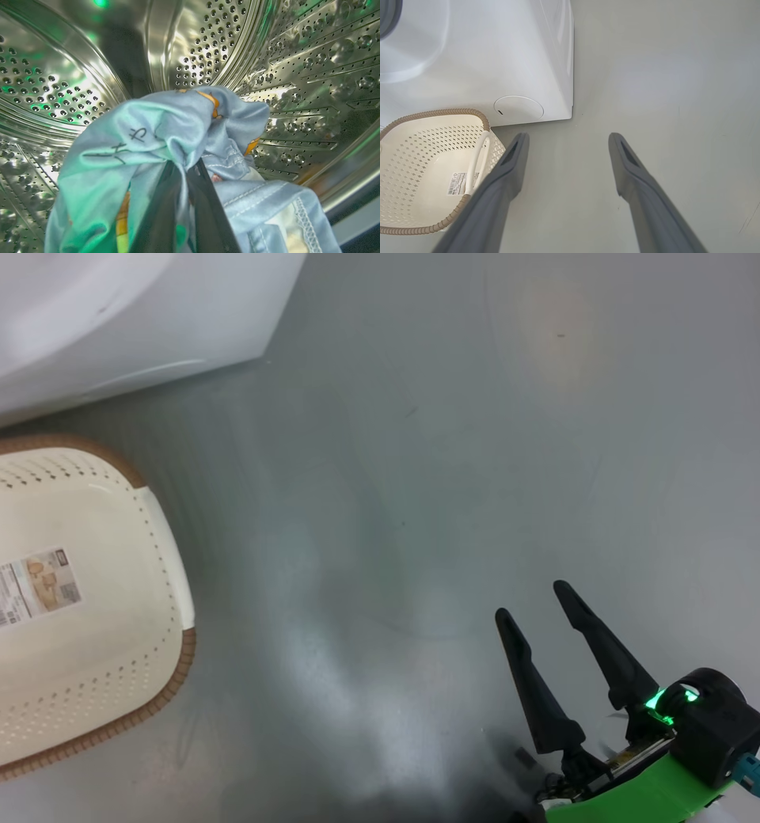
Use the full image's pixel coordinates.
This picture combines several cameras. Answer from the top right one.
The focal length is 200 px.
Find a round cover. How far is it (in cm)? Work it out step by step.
Pixel: (518, 107)
Endpoints: (495, 111), (541, 107)
Span in pixels = √((541 - 495)² + (111 - 107)²) = 46 px
Real span ≈ 11.0 cm
Depth = focal length × real span / span in pixels = 200 × 11.0 / 46 = 47.8 cm
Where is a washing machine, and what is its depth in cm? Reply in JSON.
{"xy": [485, 41], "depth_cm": 29.6}
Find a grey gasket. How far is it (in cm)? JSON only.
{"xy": [393, 8], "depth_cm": 27.3}
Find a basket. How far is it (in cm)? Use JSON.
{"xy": [424, 114], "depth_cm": 43.4}
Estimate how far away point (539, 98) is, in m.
0.414
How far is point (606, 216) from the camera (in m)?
0.362
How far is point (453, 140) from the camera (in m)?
0.495
